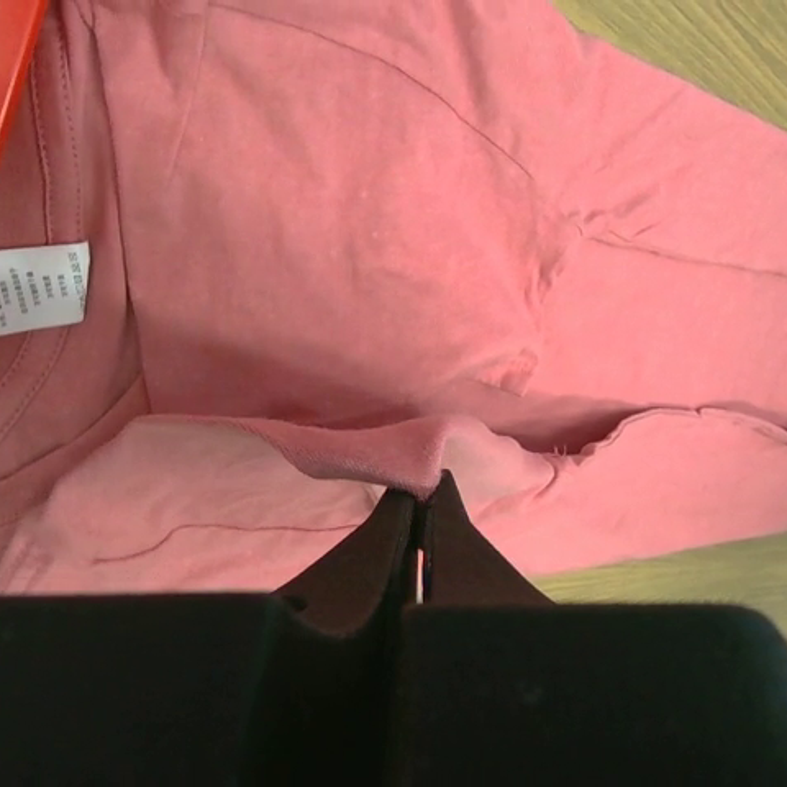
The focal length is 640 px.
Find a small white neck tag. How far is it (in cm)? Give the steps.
Position in the image: (30, 287)
Opposite edges: (28, 247), (36, 329)
Size in the image = √((36 − 28)² + (329 − 247)²) = 82 px
True size ≈ 2.6 cm
Distance from the camera = focal length × true size ÷ size in the image = 640 × 2.6 ÷ 82 = 20.3 cm
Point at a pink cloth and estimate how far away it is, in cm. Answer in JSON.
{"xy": [438, 233], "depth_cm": 28.0}
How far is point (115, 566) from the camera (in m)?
0.245
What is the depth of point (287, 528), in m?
0.289
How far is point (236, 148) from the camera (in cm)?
22.7
